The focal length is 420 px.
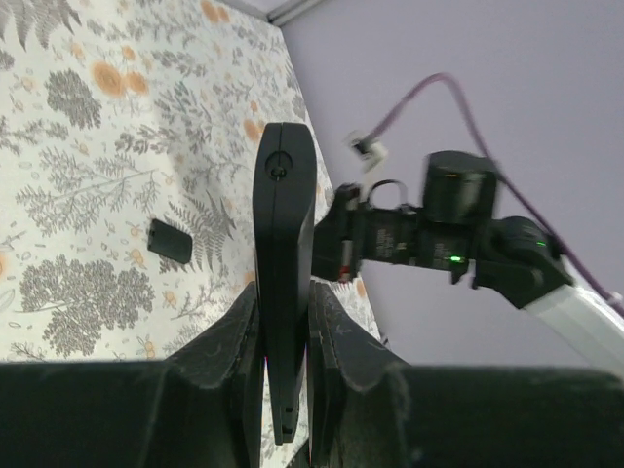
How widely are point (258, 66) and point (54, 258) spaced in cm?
54.4

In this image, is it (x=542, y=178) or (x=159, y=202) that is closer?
(x=159, y=202)

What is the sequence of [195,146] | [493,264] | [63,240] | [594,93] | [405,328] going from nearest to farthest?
[63,240] < [493,264] < [195,146] < [594,93] < [405,328]

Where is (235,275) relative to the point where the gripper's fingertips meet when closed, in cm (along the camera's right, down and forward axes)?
(-9.6, 3.5, 41.1)

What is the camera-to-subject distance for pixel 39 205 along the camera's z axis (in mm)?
357

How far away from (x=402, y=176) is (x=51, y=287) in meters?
0.683

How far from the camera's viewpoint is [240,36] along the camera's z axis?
73.9 cm

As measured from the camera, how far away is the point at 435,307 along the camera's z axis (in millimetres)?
892

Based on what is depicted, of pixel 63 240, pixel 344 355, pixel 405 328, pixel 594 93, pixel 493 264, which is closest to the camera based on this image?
pixel 344 355

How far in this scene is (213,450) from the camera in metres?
0.055

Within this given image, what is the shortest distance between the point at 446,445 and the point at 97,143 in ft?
1.549

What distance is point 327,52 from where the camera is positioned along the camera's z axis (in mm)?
890

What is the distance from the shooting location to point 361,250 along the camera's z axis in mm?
448

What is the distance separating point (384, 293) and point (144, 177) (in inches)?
24.17

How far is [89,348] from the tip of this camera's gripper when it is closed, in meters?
0.298

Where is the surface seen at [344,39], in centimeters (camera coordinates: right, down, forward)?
(6.7, -40.1, 86.9)

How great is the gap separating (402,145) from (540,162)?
252 mm

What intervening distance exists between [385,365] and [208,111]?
0.587 metres

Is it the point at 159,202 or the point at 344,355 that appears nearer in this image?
the point at 344,355

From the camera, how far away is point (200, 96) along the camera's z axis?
59.5cm

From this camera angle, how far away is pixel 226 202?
1.918ft

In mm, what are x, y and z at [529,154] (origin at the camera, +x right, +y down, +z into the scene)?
(391, -143, 764)

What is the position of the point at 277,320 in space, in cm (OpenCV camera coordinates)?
(-0.8, 2.1, 10.2)

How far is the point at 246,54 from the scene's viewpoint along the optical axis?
0.741 m

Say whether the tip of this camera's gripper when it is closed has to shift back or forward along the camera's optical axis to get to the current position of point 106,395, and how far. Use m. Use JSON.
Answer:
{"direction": "back", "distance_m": 0.118}

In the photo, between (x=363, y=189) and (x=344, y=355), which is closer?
(x=344, y=355)

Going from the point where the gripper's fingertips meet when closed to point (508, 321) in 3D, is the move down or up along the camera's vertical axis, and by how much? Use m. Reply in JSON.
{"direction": "down", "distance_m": 0.152}
